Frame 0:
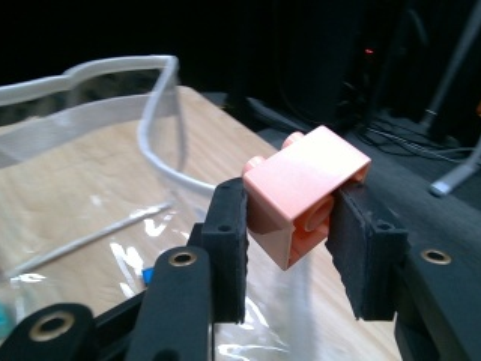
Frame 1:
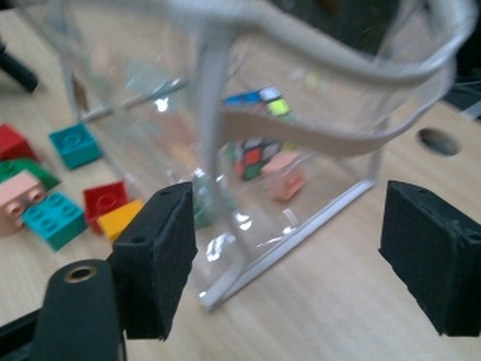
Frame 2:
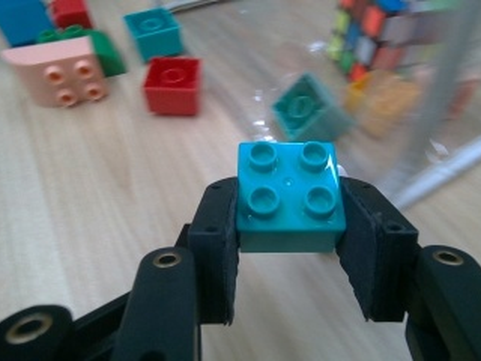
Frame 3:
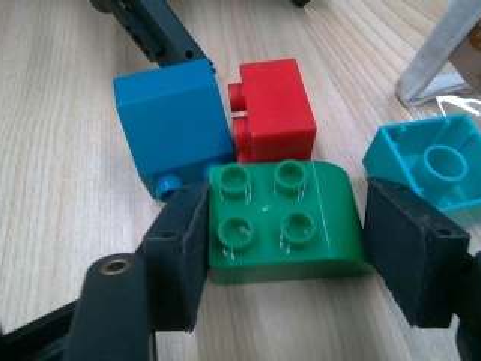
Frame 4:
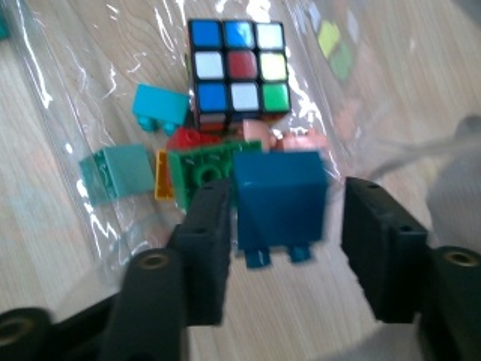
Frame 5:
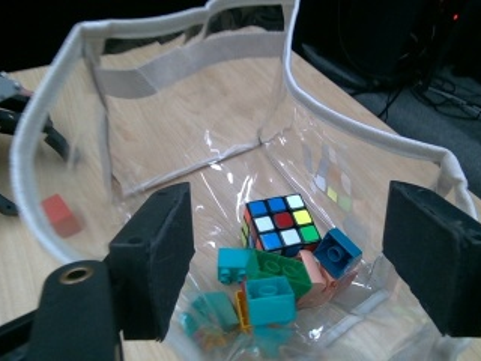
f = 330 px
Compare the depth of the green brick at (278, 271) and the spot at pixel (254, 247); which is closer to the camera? the green brick at (278, 271)
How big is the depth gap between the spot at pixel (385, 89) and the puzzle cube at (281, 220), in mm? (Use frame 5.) about 1424 mm
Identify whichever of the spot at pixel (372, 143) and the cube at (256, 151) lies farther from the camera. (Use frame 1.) the cube at (256, 151)
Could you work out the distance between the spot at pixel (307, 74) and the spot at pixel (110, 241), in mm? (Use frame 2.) about 140 mm
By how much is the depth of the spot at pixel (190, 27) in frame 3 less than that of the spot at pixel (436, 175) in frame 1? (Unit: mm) 161 mm
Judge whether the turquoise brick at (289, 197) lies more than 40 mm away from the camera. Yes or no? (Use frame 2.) yes
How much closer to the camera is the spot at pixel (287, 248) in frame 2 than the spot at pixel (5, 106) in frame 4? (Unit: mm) 125 mm
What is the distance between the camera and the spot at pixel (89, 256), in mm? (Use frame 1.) about 252 mm
